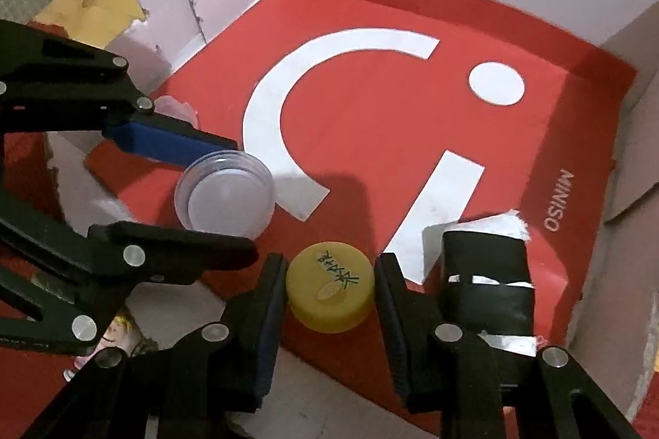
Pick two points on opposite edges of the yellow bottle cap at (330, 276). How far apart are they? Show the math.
Actual size ≈ 3.1 cm
Edges: (330, 241), (330, 334)
Size in the image = 334 - 241 = 93 px
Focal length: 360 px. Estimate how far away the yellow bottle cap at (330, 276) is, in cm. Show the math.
Distance from the camera = focal length × actual size / size in the image = 360 × 3.1 / 93 = 12.0 cm
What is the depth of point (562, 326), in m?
0.114
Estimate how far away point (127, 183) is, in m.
0.170
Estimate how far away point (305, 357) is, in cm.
12.3
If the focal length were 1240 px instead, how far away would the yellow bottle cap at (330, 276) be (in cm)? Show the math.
Distance from the camera = focal length × actual size / size in the image = 1240 × 3.1 / 93 = 41.3 cm
